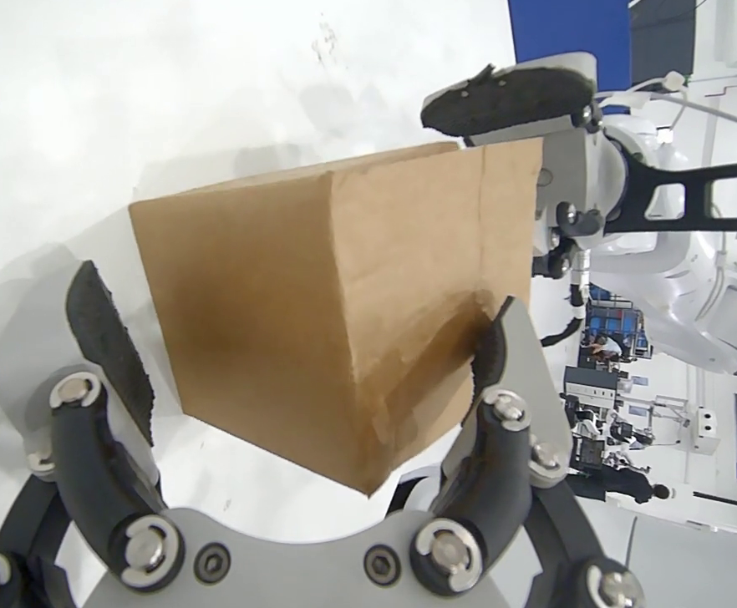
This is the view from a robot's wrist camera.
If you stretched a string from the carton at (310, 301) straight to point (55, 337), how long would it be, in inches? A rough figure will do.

3

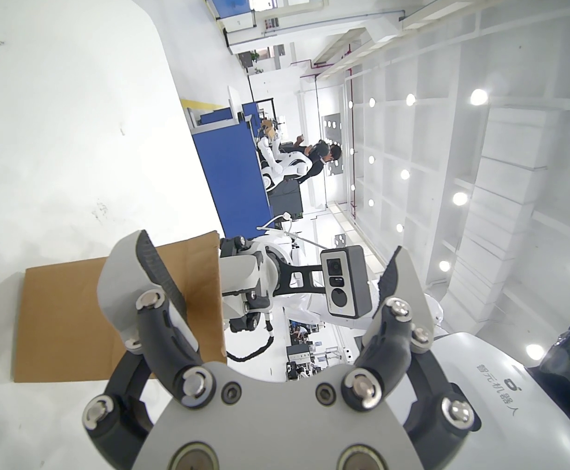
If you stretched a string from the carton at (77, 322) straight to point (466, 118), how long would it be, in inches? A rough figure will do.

234

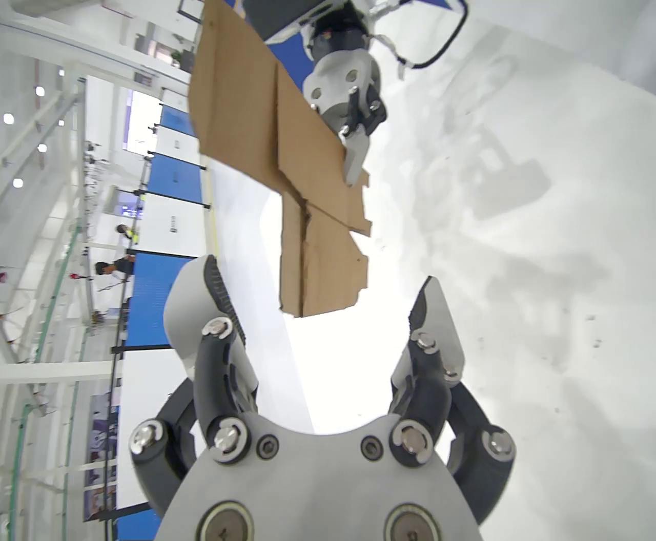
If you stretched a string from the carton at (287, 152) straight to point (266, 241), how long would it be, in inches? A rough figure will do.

23

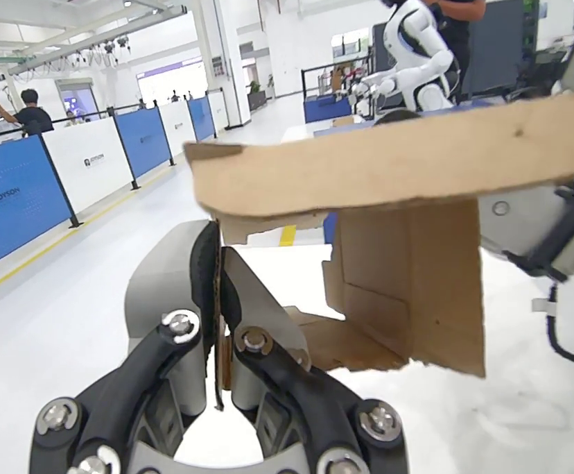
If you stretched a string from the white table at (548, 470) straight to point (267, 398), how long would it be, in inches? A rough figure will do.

14

